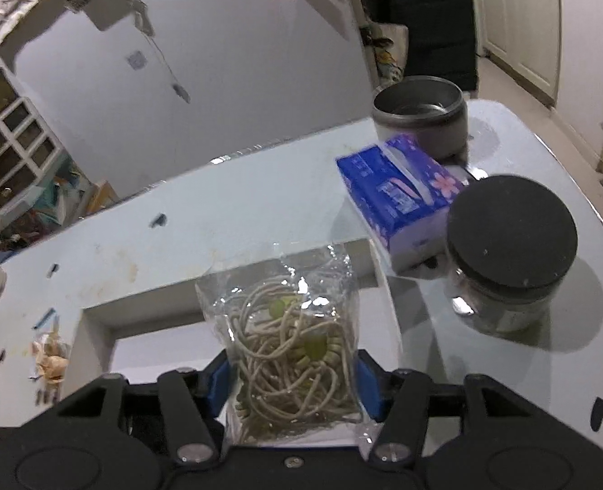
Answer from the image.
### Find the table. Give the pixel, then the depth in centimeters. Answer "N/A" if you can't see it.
(181, 247), 40 cm

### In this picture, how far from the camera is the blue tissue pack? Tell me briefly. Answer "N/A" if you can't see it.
Looks like 27 cm.

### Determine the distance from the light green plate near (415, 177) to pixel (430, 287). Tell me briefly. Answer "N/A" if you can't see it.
N/A

